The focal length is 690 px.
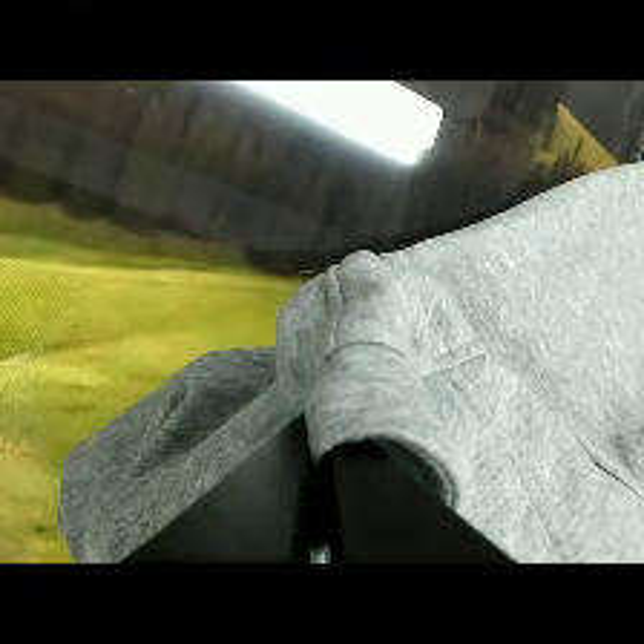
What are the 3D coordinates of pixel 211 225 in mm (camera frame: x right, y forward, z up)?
(-39, 302, 47)

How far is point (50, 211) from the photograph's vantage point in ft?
0.896

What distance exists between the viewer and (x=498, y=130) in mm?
358

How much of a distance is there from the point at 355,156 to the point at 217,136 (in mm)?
68

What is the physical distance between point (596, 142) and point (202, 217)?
233 millimetres

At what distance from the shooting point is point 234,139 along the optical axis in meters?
0.300

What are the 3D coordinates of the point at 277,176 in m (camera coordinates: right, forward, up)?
(-0.010, 0.311, 0.070)

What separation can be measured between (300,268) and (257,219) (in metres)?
0.031

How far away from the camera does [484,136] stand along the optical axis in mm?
355

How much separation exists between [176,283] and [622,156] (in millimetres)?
270

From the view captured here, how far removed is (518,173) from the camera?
1.208 ft

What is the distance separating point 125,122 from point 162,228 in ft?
0.148

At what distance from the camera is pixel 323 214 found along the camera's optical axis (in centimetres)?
32.3

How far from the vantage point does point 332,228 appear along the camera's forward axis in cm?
32.6

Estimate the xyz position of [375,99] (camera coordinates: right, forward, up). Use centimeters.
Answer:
(3.5, 32.6, 11.0)

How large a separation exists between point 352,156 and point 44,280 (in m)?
0.149

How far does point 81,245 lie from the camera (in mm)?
280

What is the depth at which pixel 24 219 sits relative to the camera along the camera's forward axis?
270 millimetres
